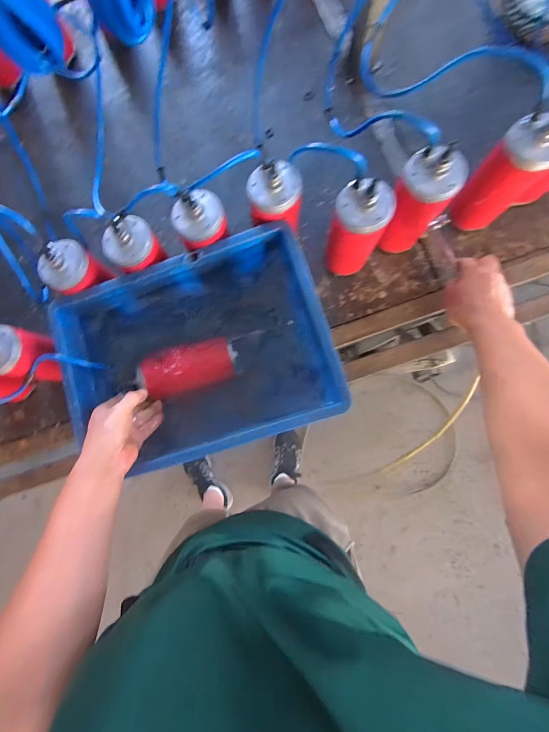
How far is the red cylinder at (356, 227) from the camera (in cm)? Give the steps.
Edges: (371, 177), (350, 275)
Actual size: about 15.8 cm
Apparent size = sqrt((371 - 350)^2 + (275 - 177)^2) = 100 px
Focal length: about 330 px
Distance from the camera = focal length * actual size / apparent size = 330 * 15.8 / 100 = 52.1 cm
